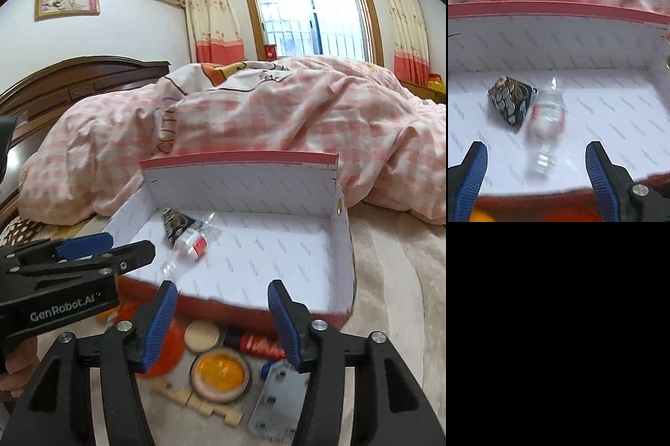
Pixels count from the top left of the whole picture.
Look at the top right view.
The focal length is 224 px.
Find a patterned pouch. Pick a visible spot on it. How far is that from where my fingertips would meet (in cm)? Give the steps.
Where the fingertips would meet: at (534, 146), depth ≈ 13.1 cm
Patterned pouch: at (511, 100), depth ≈ 19.8 cm
Ahead = object depth - fingertip depth = 19.8 - 13.1 = 6.7 cm
Right of the fingertips ≈ -2.1 cm
Down from the fingertips ≈ -2.4 cm
Total distance = √(ahead² + right² + down²) = √(6.7² + (-2.1)² + (-2.4)²) = 7.4 cm
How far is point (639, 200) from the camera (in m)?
0.07
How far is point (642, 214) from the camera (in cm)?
6.1
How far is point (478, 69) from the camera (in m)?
0.26
